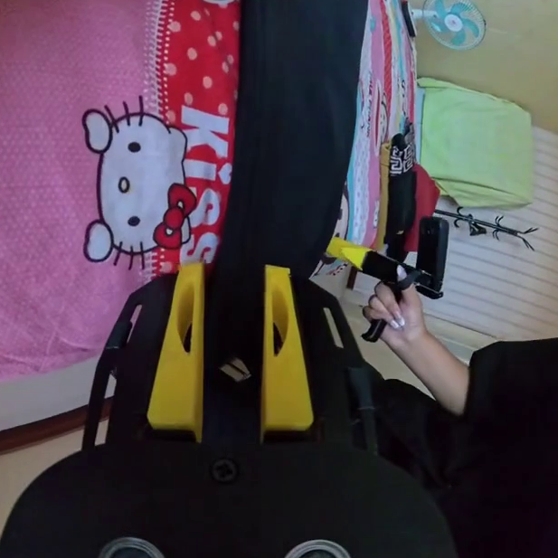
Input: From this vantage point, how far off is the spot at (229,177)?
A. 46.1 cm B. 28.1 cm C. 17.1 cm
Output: C.
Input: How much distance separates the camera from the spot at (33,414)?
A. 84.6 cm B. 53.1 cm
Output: B.
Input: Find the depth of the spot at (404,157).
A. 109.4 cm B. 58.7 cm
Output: B.
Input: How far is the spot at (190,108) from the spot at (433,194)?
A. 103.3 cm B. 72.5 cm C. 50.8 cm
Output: A.
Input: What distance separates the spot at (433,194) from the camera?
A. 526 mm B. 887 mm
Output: B.
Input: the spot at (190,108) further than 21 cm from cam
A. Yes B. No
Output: B.
